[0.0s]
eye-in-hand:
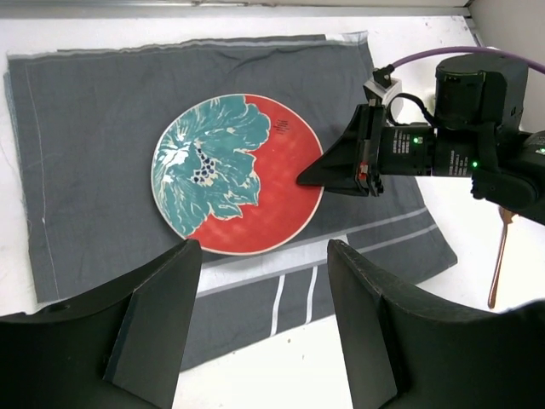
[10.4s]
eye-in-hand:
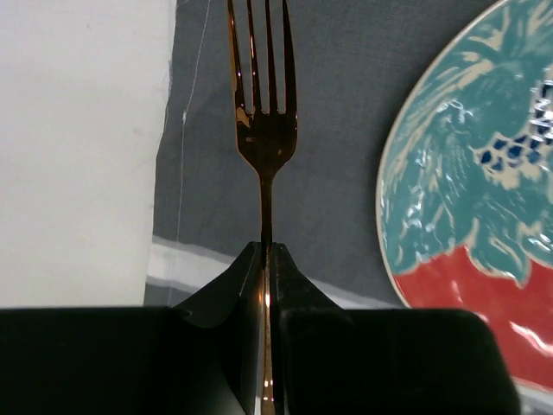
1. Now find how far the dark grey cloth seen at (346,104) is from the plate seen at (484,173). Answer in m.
Best guess: 0.083 meters.
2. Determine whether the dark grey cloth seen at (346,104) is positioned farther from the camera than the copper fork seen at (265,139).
Yep
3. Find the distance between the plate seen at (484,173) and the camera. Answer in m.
The plate seen at (484,173) sits about 0.179 meters away.
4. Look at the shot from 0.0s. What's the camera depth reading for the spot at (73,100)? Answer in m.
The spot at (73,100) sits about 0.407 meters away.
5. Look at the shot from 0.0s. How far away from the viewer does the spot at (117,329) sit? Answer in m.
0.072 meters or so.
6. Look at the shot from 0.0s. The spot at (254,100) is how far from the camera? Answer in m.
I'd say 0.460 meters.
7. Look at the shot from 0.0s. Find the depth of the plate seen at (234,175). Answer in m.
Somewhere near 0.439 meters.
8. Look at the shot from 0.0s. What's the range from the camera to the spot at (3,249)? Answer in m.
It's about 0.347 meters away.
